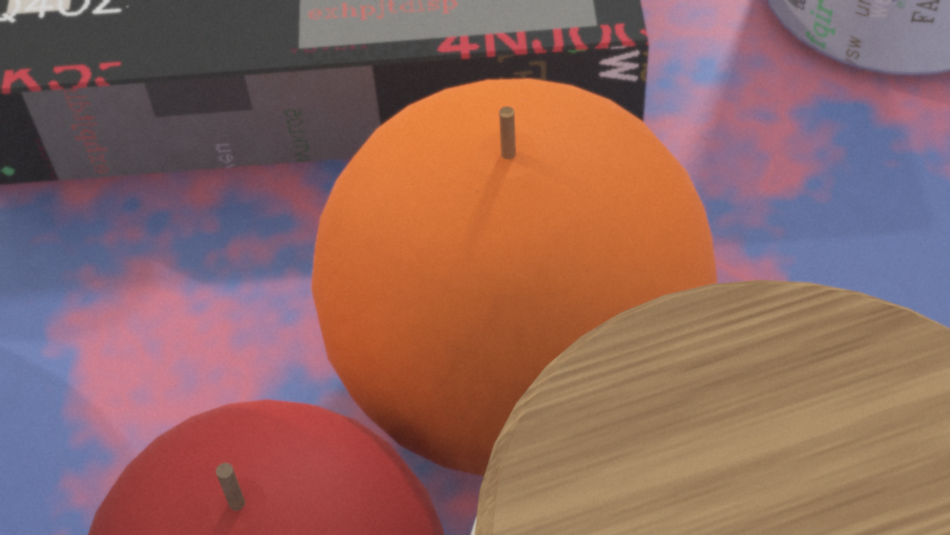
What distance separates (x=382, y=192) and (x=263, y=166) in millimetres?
97

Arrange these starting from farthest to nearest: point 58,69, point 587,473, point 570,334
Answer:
point 58,69 > point 570,334 > point 587,473

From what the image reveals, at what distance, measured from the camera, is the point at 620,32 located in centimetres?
30.5

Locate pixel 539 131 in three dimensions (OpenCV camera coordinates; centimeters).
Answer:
(1.1, -2.3, 23.7)

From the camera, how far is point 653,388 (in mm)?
150

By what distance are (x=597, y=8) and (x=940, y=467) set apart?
186 mm

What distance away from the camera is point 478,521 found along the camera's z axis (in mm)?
143

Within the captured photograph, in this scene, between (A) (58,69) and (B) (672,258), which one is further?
(A) (58,69)

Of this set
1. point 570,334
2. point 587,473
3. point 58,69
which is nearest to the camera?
point 587,473

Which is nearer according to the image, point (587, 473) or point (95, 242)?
point (587, 473)

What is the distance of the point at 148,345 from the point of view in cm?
29.8

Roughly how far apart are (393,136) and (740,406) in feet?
0.37

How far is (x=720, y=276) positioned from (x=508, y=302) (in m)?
0.09

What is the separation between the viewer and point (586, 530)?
0.14 metres

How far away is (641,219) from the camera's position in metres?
0.23

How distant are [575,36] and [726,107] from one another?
4.9cm

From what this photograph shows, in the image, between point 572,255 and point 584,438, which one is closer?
point 584,438

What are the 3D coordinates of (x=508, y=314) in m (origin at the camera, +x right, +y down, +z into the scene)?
(0.005, 0.008, 0.225)

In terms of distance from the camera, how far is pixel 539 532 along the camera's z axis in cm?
14.0

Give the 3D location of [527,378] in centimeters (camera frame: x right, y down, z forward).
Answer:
(0.9, 1.8, 22.8)

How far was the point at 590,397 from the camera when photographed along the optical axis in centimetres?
14.9

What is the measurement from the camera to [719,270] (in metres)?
0.30

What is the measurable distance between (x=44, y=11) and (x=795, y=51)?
179 millimetres
